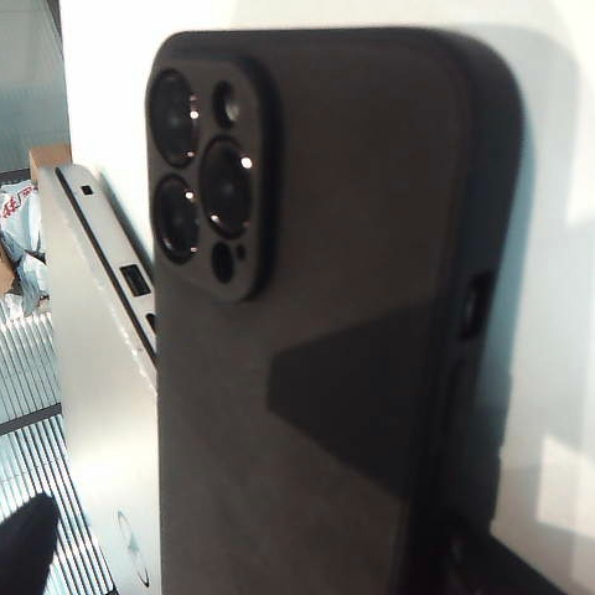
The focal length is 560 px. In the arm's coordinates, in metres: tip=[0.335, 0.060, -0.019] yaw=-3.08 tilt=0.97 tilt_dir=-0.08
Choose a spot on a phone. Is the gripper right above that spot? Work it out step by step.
Phone: pixel (332, 167)
Spot straight below the gripper: (297, 489)
Offset right in the picture: about 0.004 m
Offset up in the picture: about 0.058 m
Picture right, in the arm's axes = (cos(yaw), sin(yaw)) = (cos(-3.08), sin(-3.08)) = (-0.998, -0.062)
Picture up, in the arm's axes = (-sin(yaw), cos(yaw)) = (0.062, -0.998)
Move = offset right * picture right + offset up * picture up = 0.004 * (-0.998, -0.062) + 0.058 * (0.062, -0.998) = (0.000, -0.058) m
Goal = tip + move = (0.335, 0.060) + (0.000, -0.058) = (0.335, 0.002) m
Length of the move = sqrt(0.000^2 + (-0.058)^2) = 0.058 m
Lined up (within 0.02 m)? 0.058 >= 0.02, so no
